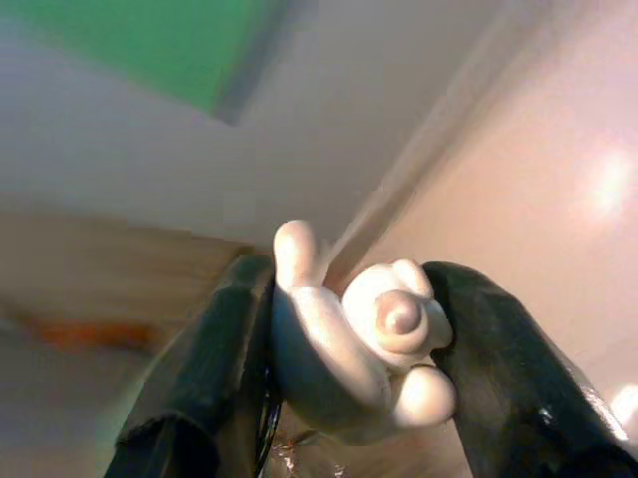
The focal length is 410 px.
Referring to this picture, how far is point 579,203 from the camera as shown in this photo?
75.4cm

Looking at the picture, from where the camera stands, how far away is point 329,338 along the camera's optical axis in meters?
0.07

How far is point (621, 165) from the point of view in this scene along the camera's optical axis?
72.6 cm

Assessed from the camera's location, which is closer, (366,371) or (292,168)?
(366,371)

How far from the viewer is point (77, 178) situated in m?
0.72

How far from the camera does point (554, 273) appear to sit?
2.486 ft

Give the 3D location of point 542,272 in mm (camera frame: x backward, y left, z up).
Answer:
(-769, -422, -60)

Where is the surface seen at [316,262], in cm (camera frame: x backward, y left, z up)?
(-9.2, 0.1, -0.5)

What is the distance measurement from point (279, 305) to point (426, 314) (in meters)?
0.03

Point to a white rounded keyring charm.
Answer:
(359, 358)

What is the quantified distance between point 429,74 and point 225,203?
473 millimetres

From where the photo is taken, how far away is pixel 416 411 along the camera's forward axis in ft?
0.26

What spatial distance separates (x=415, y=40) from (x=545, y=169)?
36.2 cm

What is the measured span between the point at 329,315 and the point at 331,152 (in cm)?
76.3

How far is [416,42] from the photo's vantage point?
73.4 centimetres

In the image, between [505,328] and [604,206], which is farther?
[604,206]

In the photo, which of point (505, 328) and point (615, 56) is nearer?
point (505, 328)

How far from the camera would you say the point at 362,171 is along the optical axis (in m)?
0.88
